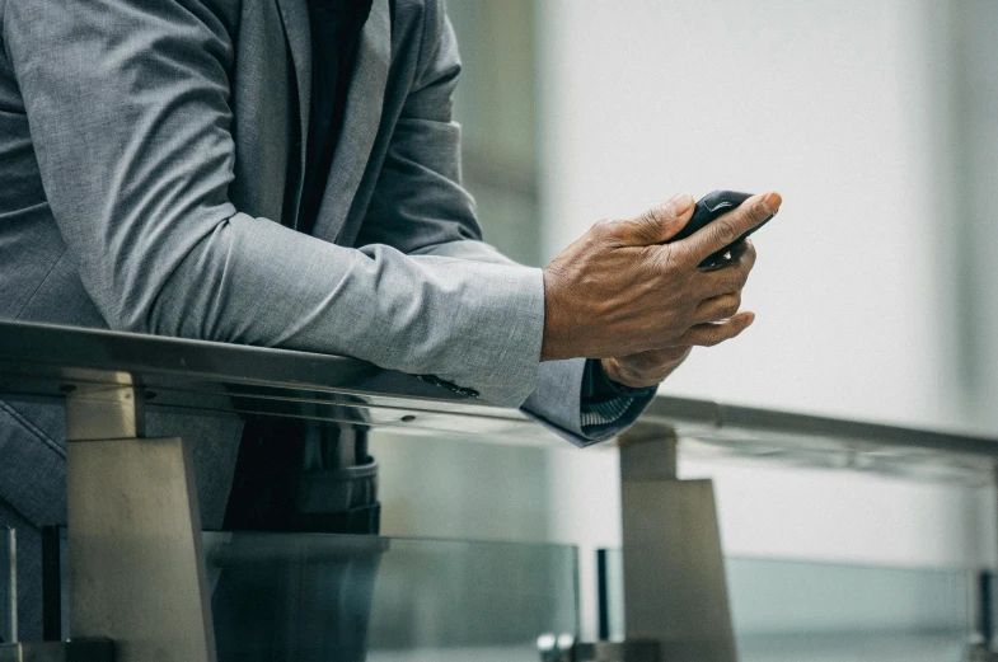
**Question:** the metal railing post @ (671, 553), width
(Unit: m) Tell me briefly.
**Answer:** Something like 0.08 m.

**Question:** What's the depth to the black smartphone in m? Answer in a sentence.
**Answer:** The camera is 1.24 m from the black smartphone.

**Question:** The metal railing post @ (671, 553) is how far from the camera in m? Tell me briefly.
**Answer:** Close to 1.46 m.

